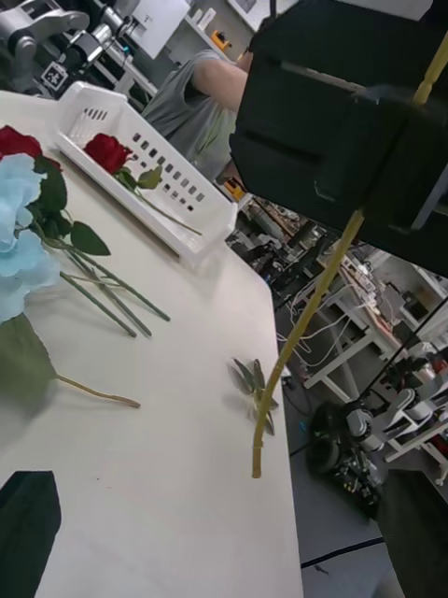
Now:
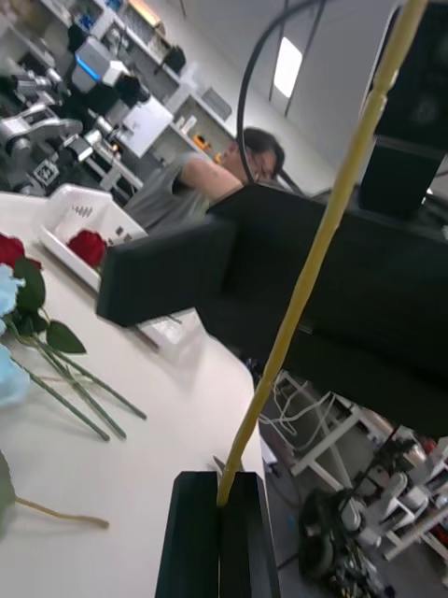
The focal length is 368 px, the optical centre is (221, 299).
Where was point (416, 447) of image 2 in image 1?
[427, 366]
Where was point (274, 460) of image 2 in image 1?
[289, 374]
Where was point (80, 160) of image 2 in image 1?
[90, 61]
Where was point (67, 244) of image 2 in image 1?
[84, 148]
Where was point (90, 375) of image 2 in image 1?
[115, 277]
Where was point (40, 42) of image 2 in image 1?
out of view
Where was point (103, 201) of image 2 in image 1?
[117, 103]
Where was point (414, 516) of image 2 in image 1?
[417, 426]
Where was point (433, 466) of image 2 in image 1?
[442, 383]
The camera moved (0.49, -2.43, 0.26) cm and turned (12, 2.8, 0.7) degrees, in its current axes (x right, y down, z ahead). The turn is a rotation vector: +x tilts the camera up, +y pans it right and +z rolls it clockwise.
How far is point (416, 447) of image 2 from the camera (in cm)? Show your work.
Same point in image 1: (427, 366)
Lens distortion: small
Corrected for the turn = (427, 366) rotated by (-12, -2.8, -0.7) degrees = (417, 444)
Disparity in y = 444 - 447 = -3 px, too small to triangulate
Estimated depth: about 213.9 cm
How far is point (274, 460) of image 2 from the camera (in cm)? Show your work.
Same point in image 1: (289, 374)
Lens distortion: small
Corrected for the turn = (289, 374) rotated by (-12, -2.8, -0.7) degrees = (276, 457)
Disparity in y = 457 - 460 = -3 px, too small to triangulate
Estimated depth: about 245.2 cm
